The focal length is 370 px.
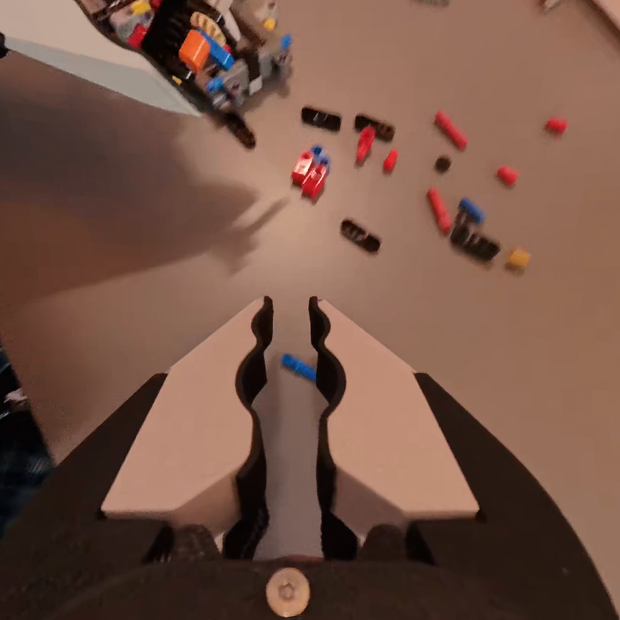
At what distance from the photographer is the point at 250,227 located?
0.20 meters

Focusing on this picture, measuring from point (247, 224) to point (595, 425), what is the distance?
19.2 cm

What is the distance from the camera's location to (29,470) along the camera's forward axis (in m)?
0.23

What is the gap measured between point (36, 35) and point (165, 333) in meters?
0.12

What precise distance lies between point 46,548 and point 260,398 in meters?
0.12

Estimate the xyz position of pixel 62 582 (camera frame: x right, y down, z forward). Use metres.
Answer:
(-0.036, 0.040, 0.049)

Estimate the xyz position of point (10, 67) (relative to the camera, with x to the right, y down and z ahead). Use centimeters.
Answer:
(-17.8, -14.1, 22.1)

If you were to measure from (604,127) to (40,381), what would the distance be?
324 mm

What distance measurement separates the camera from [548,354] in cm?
18.1

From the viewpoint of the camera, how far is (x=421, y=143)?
214 millimetres

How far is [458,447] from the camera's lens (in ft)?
0.24

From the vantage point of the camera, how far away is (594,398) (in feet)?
0.57

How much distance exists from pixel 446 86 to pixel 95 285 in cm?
22.2

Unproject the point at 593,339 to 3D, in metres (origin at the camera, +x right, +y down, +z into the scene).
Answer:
(0.135, 0.016, 0.184)

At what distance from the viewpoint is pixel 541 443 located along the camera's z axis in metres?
0.17

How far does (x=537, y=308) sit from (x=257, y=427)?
0.548 feet

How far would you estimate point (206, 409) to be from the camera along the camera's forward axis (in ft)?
0.26

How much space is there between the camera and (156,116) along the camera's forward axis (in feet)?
0.70
